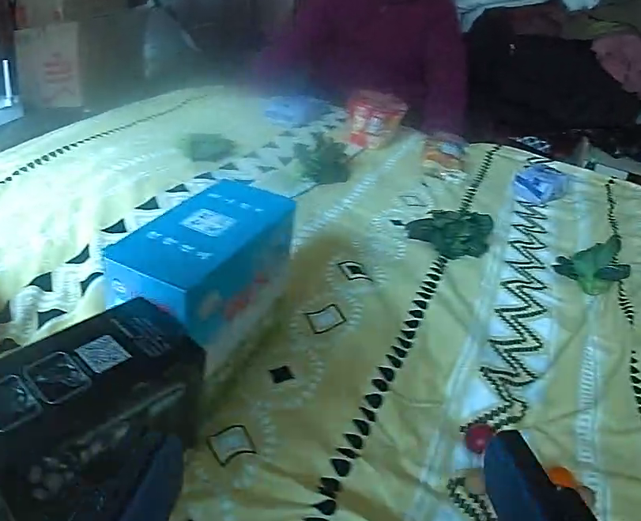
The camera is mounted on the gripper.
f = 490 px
How far does pixel [38, 69] lie from the point of view of this shot?
Answer:
Approximately 145.7cm.
What's the distance from my viewpoint to pixel [487, 182]?
Answer:
Approximately 99.5cm.
Guess how far pixel [50, 493] is from the lens.
Answer:
Approximately 21.7cm.
Please tell me whether pixel [65, 376] or pixel [265, 409] is farther from the camera.
Answer:
Pixel [265, 409].
What's the distance from my viewpoint to pixel [608, 330]?
Answer:
Approximately 57.8cm.
I need to know: is pixel [556, 337] over 100cm from the camera? Answer yes or no.
Answer:
No.
How far do you reckon pixel [50, 493] is from pixel [38, 69]?
Answer:
Approximately 173.0cm.
Report the point-to-point distance between pixel [487, 182] and pixel [265, 409].
Answer:
Approximately 77.6cm.
